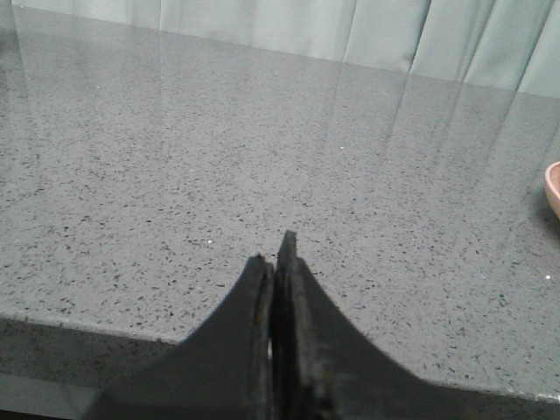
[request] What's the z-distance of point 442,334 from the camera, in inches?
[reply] 8.1 in
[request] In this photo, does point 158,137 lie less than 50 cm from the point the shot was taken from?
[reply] yes
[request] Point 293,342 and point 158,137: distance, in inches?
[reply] 12.0 in
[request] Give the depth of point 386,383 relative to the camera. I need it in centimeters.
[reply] 6.0 cm
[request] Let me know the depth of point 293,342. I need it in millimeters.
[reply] 80 mm
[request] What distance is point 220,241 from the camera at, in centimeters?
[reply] 24.3 cm
